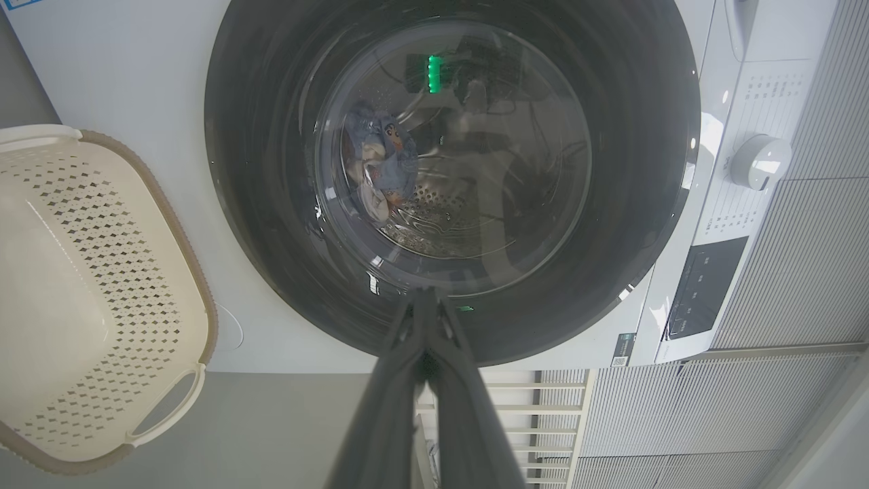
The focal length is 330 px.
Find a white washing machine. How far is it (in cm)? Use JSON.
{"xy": [593, 262], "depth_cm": 37.1}
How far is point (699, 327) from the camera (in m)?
0.462
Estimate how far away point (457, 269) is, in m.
0.443
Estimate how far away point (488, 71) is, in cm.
33.3
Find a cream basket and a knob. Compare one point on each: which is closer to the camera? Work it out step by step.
Cream basket: pixel (110, 323), depth ≈ 42.0 cm
Knob: pixel (762, 158), depth ≈ 33.3 cm
Comparison: 33.3 < 42.0
Closer: knob
